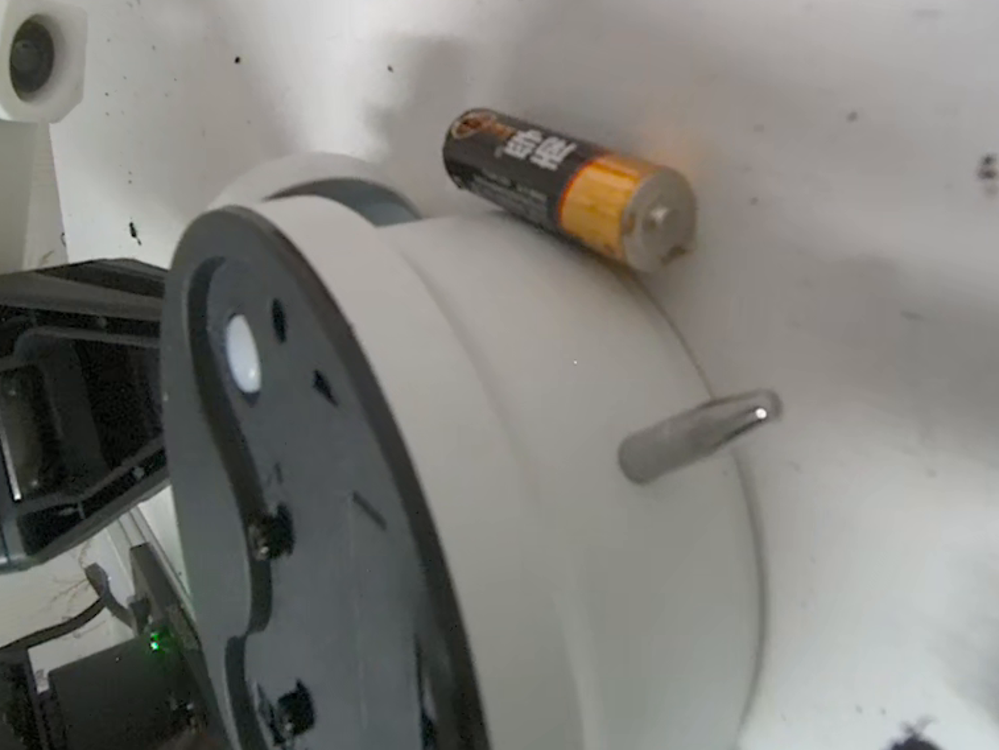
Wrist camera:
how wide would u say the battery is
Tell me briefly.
Close to 0.014 m.
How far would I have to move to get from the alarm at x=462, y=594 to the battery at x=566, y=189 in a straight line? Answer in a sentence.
I get 0.057 m.
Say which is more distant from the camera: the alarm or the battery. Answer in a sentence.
That's the battery.
